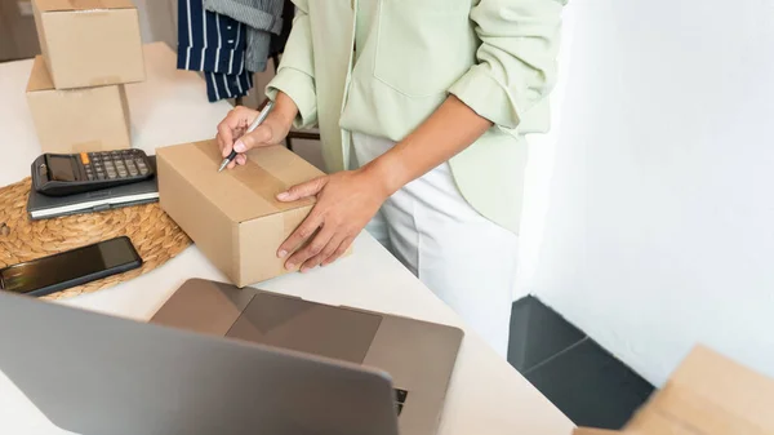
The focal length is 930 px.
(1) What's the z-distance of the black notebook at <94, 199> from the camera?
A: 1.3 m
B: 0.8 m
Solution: A
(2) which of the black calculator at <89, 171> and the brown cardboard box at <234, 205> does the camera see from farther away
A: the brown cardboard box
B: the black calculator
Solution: B
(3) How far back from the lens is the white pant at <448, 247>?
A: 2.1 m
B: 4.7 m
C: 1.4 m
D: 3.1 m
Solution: C
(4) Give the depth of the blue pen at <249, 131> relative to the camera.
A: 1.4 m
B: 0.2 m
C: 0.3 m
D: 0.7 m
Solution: A
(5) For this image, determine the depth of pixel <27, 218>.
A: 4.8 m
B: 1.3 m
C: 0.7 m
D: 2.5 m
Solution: B
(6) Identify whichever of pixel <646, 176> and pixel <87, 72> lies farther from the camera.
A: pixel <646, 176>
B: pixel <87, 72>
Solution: A
